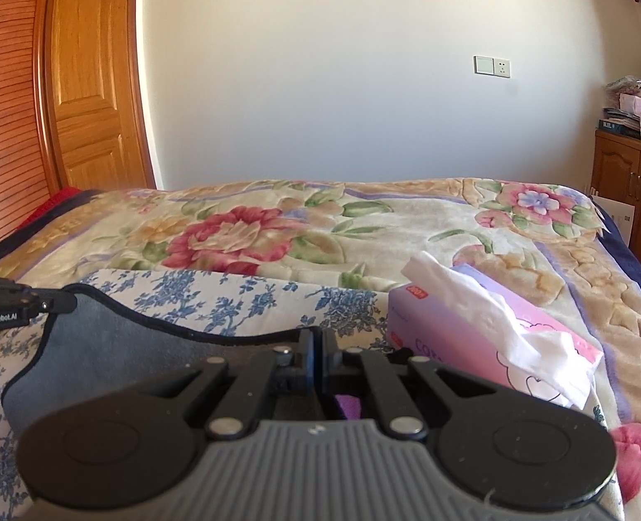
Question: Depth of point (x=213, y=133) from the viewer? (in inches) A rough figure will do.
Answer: 62 in

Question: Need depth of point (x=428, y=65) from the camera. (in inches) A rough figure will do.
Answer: 44 in

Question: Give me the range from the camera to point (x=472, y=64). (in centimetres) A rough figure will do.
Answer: 105 cm

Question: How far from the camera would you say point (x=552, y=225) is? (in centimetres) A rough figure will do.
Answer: 48 cm

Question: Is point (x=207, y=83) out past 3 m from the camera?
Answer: no

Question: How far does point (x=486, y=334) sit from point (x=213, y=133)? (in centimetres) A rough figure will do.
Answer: 176 cm

